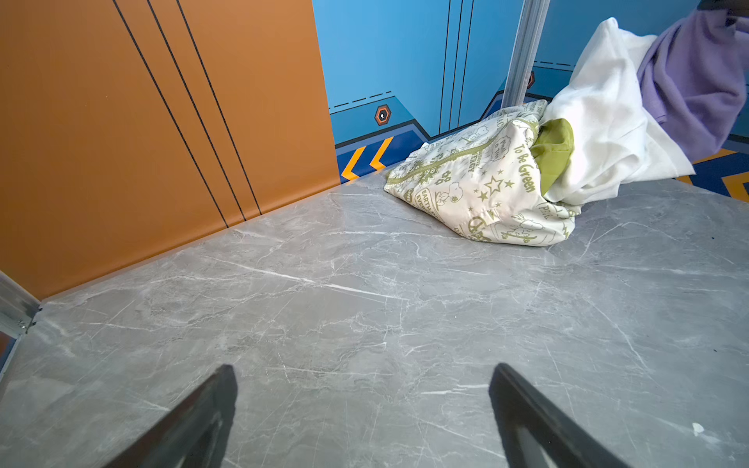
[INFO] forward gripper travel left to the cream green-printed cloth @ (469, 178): 34.4 cm
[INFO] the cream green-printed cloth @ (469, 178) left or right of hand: Right
